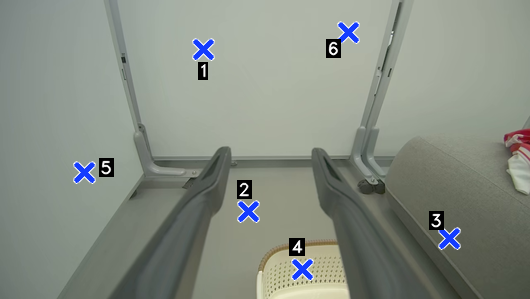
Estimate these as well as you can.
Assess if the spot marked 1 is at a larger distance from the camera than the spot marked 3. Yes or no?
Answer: yes
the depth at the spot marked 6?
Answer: It's 73.6 centimeters away.
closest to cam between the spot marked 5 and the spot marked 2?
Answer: Looks like the spot marked 5.
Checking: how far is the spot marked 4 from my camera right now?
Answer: Maybe 50.2 centimeters.
